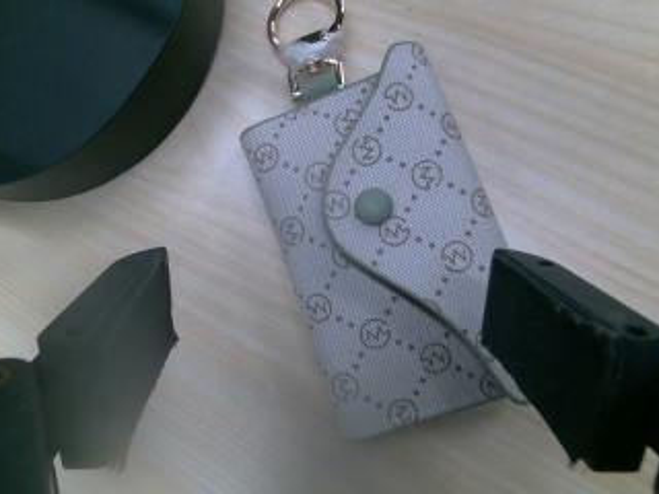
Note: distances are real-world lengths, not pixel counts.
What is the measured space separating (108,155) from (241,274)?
0.060 m

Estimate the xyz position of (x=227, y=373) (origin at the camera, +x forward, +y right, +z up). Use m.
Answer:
(0.152, -0.035, -0.044)

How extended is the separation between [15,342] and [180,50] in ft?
0.404

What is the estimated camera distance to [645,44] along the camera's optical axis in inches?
6.00

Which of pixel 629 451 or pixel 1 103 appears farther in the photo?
pixel 1 103

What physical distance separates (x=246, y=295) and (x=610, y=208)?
121 mm

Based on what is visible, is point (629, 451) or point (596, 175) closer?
point (629, 451)

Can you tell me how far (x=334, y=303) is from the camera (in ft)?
0.432

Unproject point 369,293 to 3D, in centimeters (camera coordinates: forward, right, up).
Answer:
(13.0, 1.1, -1.3)

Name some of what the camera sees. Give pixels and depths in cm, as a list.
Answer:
- key pouch (388, 248): 12.5 cm

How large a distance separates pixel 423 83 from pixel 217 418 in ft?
0.416

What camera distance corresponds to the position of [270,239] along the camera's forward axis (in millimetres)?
155

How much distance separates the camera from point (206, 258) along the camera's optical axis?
156 mm

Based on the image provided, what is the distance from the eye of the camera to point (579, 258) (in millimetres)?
150

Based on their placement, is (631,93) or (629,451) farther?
(631,93)

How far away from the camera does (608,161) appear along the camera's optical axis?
151 millimetres

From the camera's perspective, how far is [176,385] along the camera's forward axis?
0.153 metres

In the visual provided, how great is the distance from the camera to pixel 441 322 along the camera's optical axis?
12.8 centimetres
